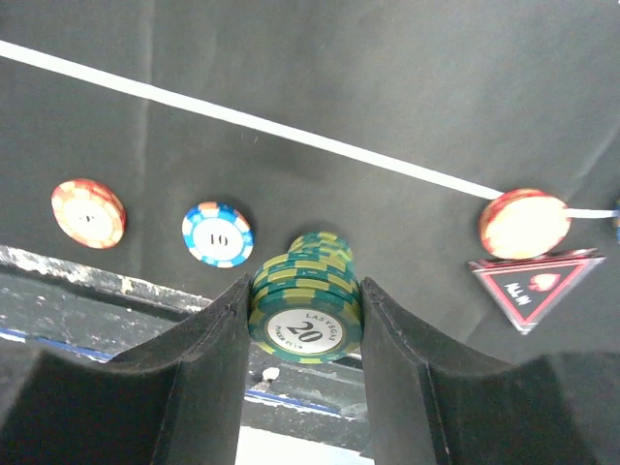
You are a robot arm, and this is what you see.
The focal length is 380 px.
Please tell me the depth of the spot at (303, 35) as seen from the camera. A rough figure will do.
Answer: 17 centimeters
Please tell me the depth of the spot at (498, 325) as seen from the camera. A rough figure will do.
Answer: 26 centimeters
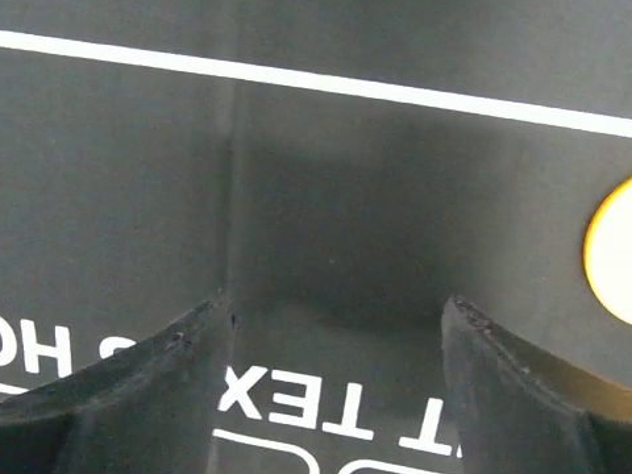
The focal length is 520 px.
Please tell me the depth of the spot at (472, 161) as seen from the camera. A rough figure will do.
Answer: 14 centimeters
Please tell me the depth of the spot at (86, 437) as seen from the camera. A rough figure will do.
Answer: 7 centimeters
